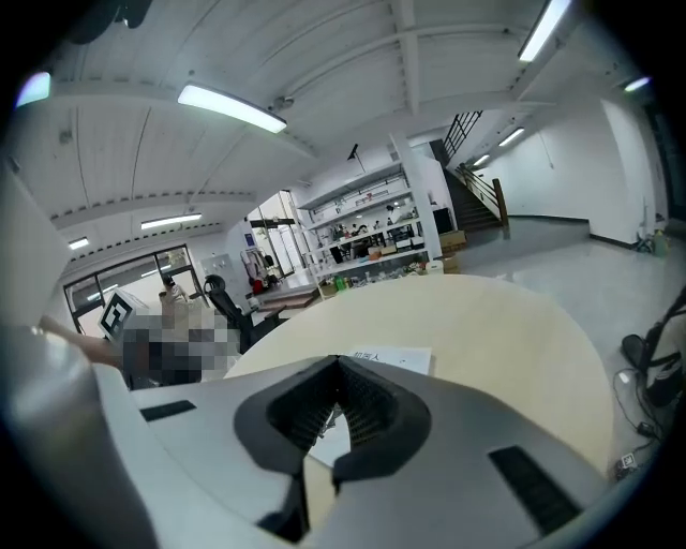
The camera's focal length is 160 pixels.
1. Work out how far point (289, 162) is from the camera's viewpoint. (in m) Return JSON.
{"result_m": 2.7}
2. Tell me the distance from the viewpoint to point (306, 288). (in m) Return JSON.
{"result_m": 3.9}
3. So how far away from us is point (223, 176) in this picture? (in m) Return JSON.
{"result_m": 2.2}
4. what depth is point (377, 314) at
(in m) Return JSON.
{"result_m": 0.5}
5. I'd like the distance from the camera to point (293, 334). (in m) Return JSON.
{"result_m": 0.6}
